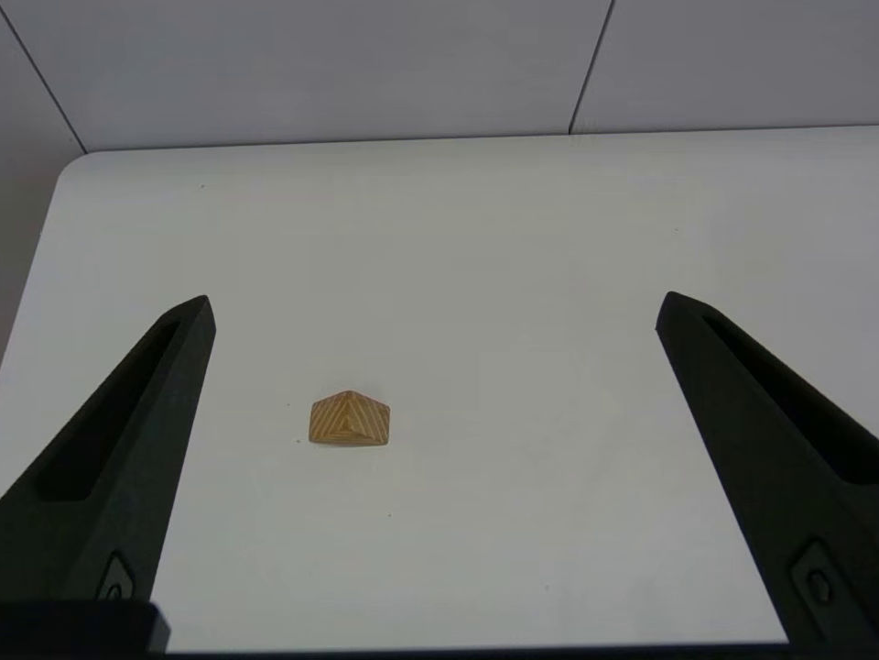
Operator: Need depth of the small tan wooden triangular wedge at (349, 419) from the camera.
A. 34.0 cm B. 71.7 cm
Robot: A.
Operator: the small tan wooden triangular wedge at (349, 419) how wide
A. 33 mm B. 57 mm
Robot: A.
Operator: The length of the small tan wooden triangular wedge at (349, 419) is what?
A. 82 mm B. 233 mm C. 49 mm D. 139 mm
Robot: C.
